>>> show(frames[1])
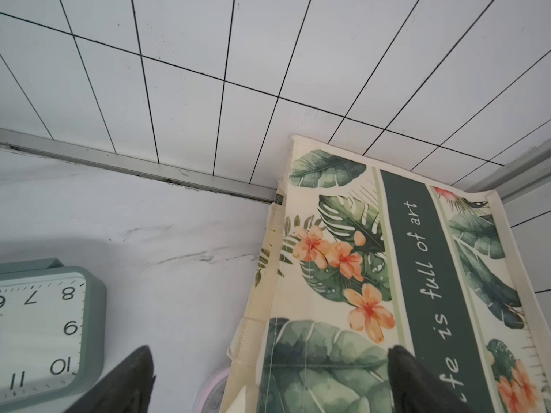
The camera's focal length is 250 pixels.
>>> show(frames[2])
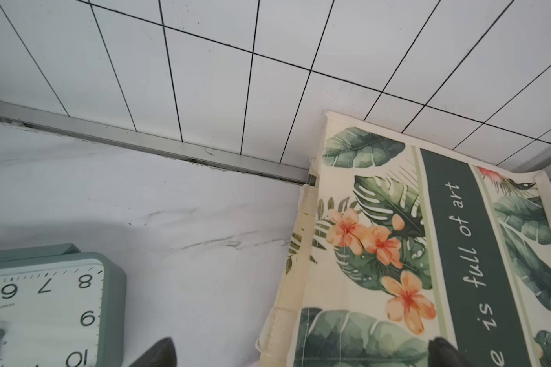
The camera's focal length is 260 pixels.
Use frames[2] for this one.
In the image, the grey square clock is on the left.
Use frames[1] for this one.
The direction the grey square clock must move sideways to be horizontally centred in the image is right.
